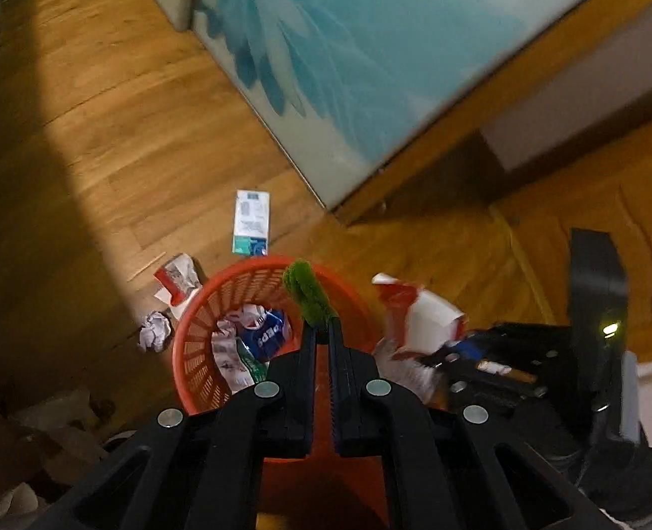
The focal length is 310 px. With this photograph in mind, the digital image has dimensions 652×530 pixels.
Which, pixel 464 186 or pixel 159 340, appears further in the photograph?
pixel 464 186

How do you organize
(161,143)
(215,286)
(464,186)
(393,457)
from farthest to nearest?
(464,186), (161,143), (215,286), (393,457)

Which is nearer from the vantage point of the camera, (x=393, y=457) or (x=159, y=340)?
(x=393, y=457)

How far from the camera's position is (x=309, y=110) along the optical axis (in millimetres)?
630

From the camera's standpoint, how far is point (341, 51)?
1.510 feet

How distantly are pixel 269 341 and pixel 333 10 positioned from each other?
659 millimetres

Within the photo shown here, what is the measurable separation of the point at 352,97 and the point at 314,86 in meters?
0.11

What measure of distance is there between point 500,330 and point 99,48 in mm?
1232

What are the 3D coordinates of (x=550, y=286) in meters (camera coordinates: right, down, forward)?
(1.058, 0.109, 1.171)

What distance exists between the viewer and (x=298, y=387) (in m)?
0.09

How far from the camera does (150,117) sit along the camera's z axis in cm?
65.4

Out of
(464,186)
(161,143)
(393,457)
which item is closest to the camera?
(393,457)

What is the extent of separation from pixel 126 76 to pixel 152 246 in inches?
21.76

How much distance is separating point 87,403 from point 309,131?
2.543 ft

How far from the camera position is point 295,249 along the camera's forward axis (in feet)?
2.47

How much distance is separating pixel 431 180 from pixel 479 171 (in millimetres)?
344

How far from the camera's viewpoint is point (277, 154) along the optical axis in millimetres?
777

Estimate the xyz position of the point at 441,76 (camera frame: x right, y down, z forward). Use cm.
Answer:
(16.7, -27.0, 36.1)

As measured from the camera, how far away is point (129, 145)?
24.51 inches

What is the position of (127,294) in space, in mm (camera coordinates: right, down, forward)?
(-433, 67, 573)

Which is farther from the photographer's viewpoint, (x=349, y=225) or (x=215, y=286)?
(x=349, y=225)

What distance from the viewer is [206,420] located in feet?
0.24

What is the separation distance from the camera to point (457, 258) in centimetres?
99.7
